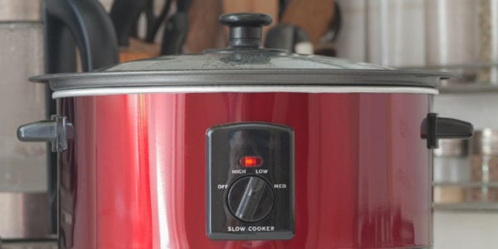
Q1. Width across the control dial knob near <250, 199>, please.
A1. 0.04m

Q2. need width of the black control panel
A2. 0.07m

Q3. What's the overall length of the black lid knob near <245, 28>?
A3. 0.04m

Q4. What's the distance from my viewpoint to the control dial knob near <250, 199>?
A4. 1.21m

